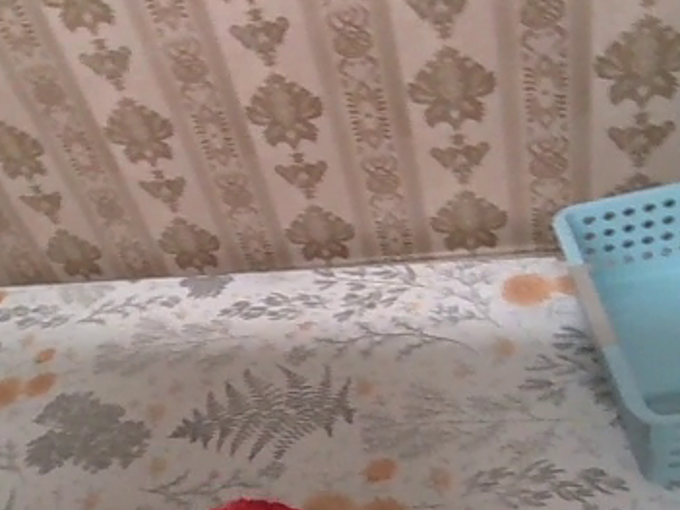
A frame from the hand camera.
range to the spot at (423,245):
73.3cm
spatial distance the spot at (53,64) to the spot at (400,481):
45.9cm
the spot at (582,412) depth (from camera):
55.5cm
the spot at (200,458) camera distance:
59.4cm
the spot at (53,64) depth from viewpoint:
66.0cm
